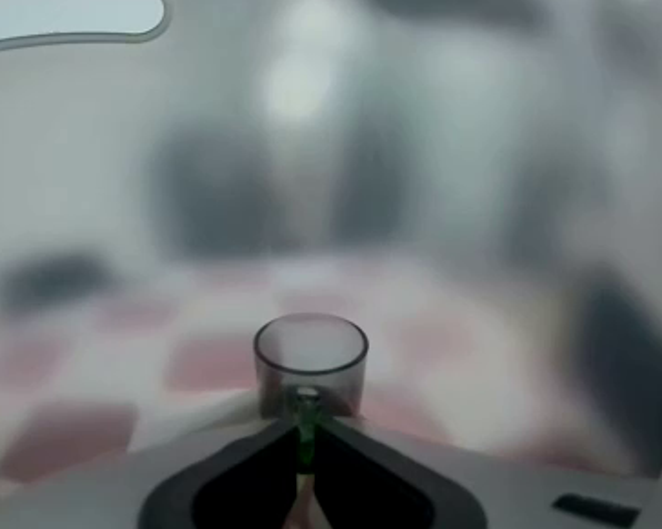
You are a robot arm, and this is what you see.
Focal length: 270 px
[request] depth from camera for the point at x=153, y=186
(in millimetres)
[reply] Looks like 238 mm.
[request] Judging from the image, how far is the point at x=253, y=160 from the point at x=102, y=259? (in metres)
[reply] 0.195 m
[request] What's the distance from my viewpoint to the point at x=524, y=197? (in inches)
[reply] The point at x=524, y=197 sits about 12.1 in away.
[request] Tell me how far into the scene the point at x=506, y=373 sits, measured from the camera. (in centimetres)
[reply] It's about 19.9 cm away.
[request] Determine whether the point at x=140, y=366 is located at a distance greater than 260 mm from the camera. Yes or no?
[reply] No.
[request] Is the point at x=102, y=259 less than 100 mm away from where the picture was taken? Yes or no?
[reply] No.
